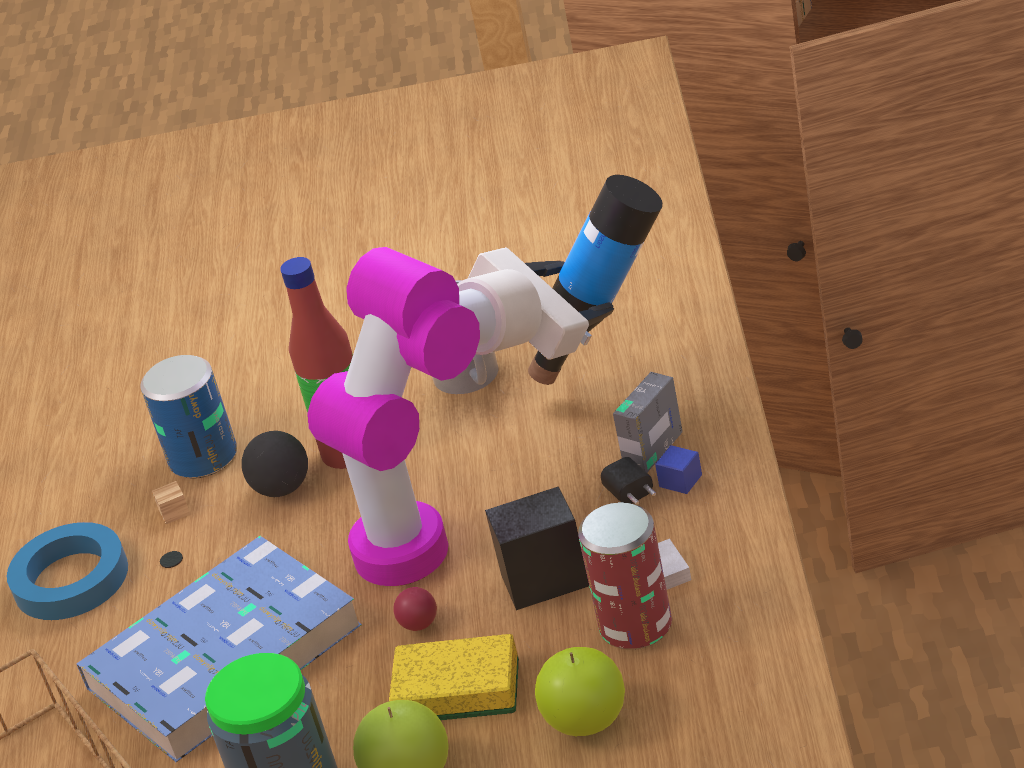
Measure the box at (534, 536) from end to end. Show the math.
True size ≈ 9.7 cm
Endpoints: (522, 498), (554, 597)
Size in the image = √((554 - 522)² + (597 - 498)²) = 104 px
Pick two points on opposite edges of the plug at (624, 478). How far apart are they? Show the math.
True size ≈ 4.4 cm
Endpoints: (610, 464), (642, 496)
Size in the image = √((642 - 610)² + (496 - 464)²) = 45 px
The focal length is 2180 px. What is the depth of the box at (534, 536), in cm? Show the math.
Depth = focal length · true size / size in the image = 2180 · 9.7 / 104 = 203.3 cm
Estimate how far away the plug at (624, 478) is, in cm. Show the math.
Depth = focal length · true size / size in the image = 2180 · 4.4 / 45 = 213.2 cm
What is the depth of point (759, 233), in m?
3.164
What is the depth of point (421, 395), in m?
2.289
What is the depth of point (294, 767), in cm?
176.6
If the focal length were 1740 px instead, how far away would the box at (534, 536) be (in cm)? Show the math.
Depth = focal length · true size / size in the image = 1740 · 9.7 / 104 = 162.3 cm
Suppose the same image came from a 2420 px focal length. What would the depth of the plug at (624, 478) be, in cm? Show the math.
Depth = focal length · true size / size in the image = 2420 · 4.4 / 45 = 236.6 cm
